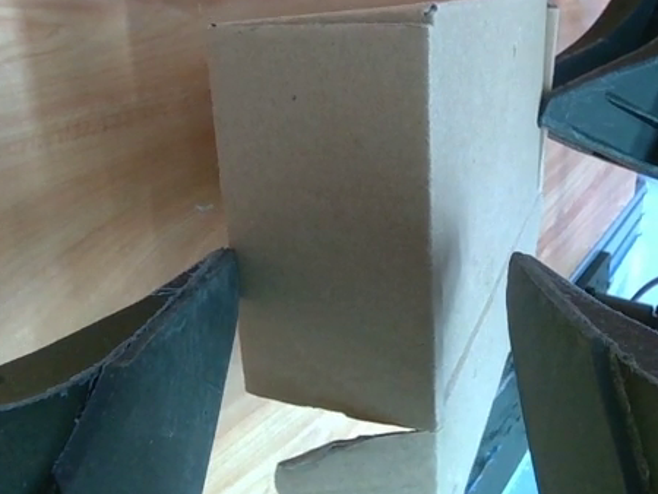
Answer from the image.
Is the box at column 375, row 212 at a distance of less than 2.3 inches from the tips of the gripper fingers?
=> Yes
